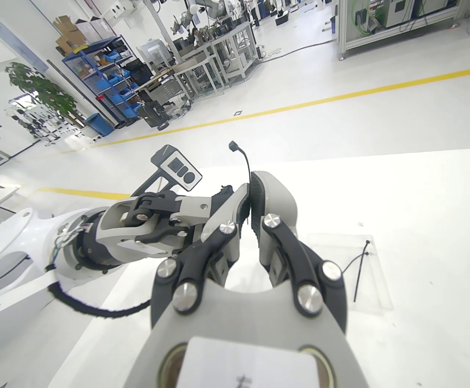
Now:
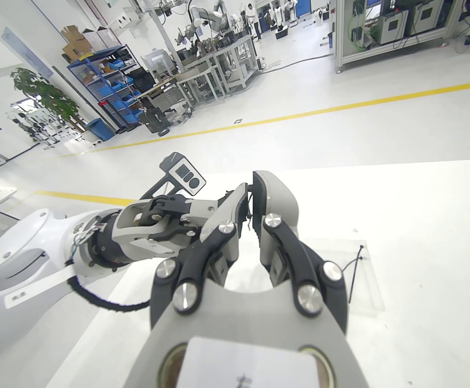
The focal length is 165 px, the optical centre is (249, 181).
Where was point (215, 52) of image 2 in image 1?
[213, 40]
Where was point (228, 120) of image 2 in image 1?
[227, 112]
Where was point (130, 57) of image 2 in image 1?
[125, 48]
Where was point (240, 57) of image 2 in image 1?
[239, 45]
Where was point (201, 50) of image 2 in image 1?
[198, 39]
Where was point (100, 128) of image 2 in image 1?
[99, 123]
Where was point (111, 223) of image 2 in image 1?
[96, 223]
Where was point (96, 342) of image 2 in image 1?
[97, 339]
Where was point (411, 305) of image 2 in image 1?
[420, 303]
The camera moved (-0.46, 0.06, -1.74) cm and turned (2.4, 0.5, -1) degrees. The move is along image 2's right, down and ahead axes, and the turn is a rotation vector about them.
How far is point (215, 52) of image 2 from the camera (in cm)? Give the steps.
Match in image 1: (213, 40)
Lens distortion: small
Corrected for the turn = (213, 40) rotated by (-2.4, -0.5, 1) degrees = (215, 51)
Shift in y = 51 - 52 = -1 px, too small to triangulate
Depth ≈ 322.1 cm
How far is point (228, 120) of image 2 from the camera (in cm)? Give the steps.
Match in image 1: (227, 112)
Lens distortion: small
Corrected for the turn = (227, 112) rotated by (-2.4, -0.5, 1) degrees = (227, 120)
Shift in x = 227 - 228 = -1 px, too small to triangulate
Depth ≈ 277.6 cm
